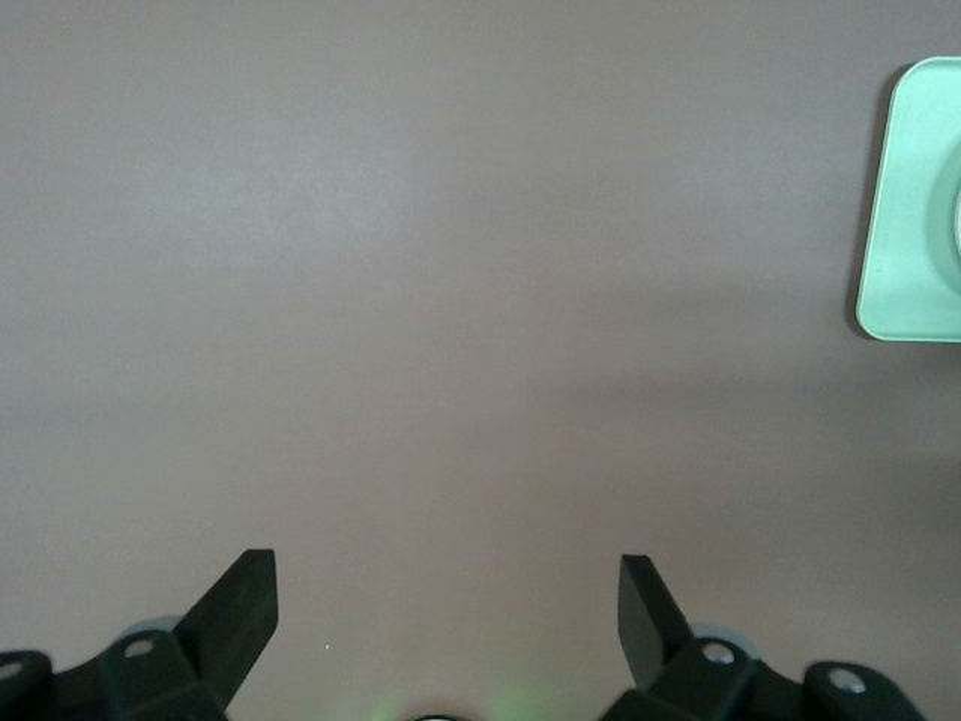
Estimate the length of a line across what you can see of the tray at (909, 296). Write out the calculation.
Physical span ≈ 26.0 cm
Edges: (909, 69), (909, 340)
Span in the image = 340 - 69 = 271 px
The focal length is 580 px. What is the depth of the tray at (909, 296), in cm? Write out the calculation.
Depth = focal length · physical span / span in the image = 580 · 26.0 / 271 = 55.6 cm
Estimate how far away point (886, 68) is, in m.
0.548
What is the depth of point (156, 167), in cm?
57.2
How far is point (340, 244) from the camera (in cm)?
58.6
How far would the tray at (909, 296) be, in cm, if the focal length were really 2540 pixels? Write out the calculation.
Depth = focal length · physical span / span in the image = 2540 · 26.0 / 271 = 243.7 cm
